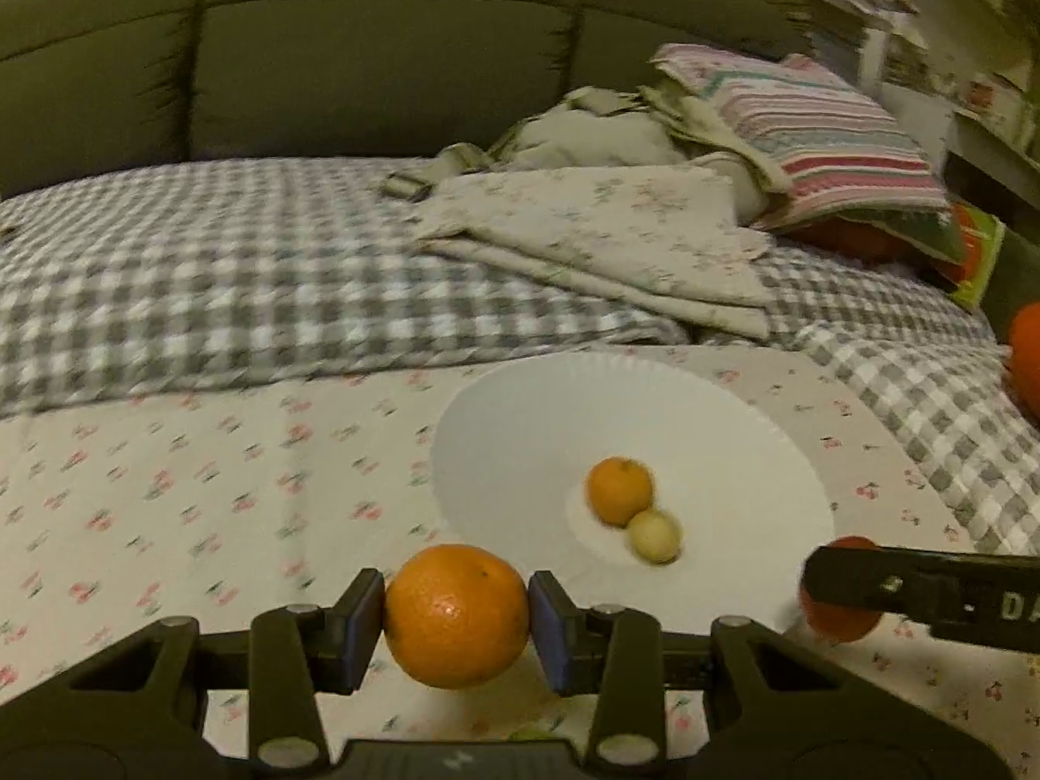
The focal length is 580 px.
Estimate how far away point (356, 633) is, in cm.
11.8
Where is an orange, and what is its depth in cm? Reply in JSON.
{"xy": [456, 616], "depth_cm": 13.8}
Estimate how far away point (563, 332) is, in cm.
40.5
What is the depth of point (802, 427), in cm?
35.0
